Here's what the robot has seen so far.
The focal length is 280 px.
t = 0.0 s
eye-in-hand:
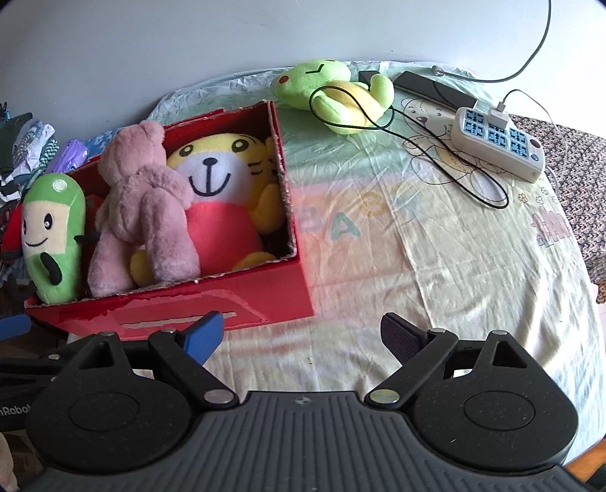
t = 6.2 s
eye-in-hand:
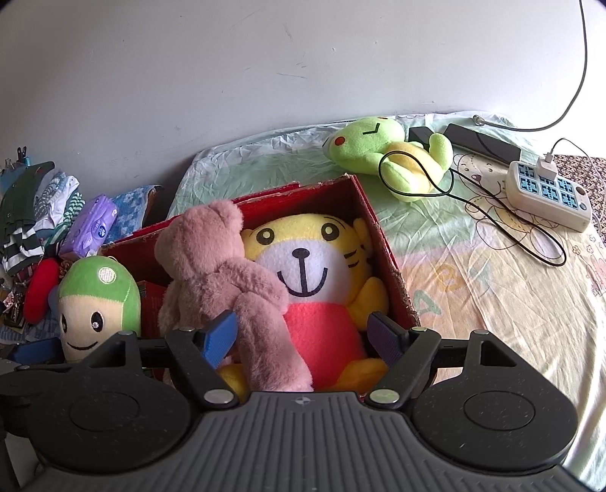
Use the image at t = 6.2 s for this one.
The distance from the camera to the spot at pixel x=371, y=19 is 395 mm.
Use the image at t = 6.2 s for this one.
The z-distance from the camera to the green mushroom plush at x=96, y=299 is 158 mm.
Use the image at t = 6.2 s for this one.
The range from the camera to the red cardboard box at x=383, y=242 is 202 mm.
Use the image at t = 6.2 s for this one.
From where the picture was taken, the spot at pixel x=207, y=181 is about 526 mm away.
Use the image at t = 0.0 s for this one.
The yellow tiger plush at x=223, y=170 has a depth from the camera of 233 mm.
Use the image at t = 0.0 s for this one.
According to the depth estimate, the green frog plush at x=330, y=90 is 361 mm from the camera.
